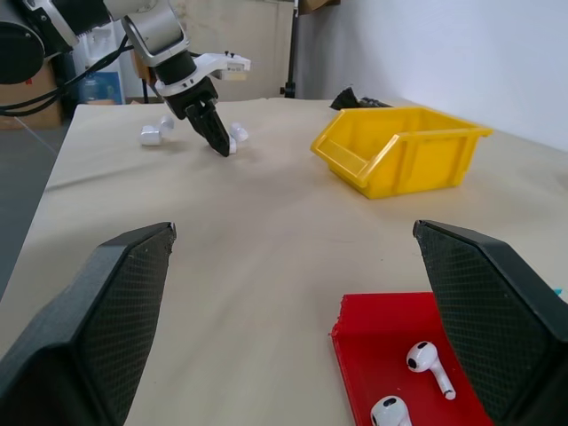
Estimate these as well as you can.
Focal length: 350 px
Measure the surface at (119, 247) to the surface at (451, 336), straight line.
Approximately 79 mm
How do the surface at (119, 247) and the surface at (234, 376) compare, which is closer to the camera?
The surface at (119, 247)
Which is the more distant of the surface at (182, 67) and the surface at (451, 336)?
The surface at (182, 67)
How much distance separates the camera from the surface at (21, 70)?
Approximately 320 mm
Give me the depth of the surface at (455, 343).
Approximately 81 mm
how far between the surface at (455, 343) and the surface at (446, 302)
Approximately 9 mm
Depth estimate for the surface at (446, 302), please.
Approximately 85 mm
